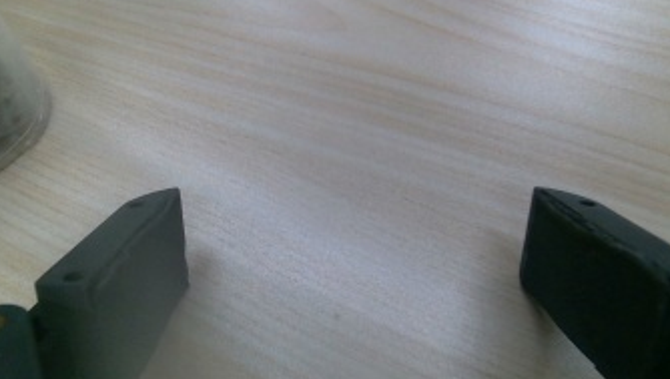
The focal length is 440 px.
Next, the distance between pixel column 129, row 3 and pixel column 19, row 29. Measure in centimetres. 4.4 cm
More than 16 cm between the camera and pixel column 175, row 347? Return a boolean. false
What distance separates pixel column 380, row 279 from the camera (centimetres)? 11.8 cm
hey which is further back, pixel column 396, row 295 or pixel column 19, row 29 pixel column 19, row 29
